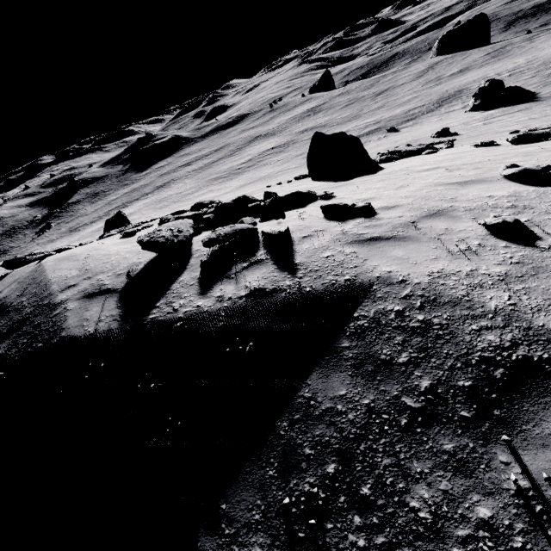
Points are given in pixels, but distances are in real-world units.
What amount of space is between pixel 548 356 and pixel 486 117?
32923 mm

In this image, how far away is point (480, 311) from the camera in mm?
3320

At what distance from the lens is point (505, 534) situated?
2094 millimetres

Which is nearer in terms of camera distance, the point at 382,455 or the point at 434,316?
the point at 382,455

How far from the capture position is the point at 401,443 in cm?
269

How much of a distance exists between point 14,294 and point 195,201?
32360 mm

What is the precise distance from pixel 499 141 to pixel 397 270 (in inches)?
611

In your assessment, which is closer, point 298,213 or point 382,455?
point 382,455

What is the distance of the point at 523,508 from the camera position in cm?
215

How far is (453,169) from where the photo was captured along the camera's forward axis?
917 cm

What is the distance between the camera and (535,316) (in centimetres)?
307

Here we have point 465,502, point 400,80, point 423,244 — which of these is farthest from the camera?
point 400,80

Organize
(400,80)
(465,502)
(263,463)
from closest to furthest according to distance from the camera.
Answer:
(465,502)
(263,463)
(400,80)

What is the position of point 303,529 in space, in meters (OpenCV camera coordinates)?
(0.25, 2.31, 2.50)

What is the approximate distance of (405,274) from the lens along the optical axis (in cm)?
410

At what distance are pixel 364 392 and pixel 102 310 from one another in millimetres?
5005

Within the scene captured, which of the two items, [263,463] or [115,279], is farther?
[115,279]

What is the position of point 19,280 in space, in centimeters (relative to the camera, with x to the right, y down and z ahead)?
(-835, 15, 898)

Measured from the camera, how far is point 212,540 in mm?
2670

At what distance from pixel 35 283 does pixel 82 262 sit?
139cm

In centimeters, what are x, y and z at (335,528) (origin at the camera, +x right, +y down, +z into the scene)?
(53, 224, 244)

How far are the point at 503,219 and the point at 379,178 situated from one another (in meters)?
5.90

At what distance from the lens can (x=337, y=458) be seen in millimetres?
2789
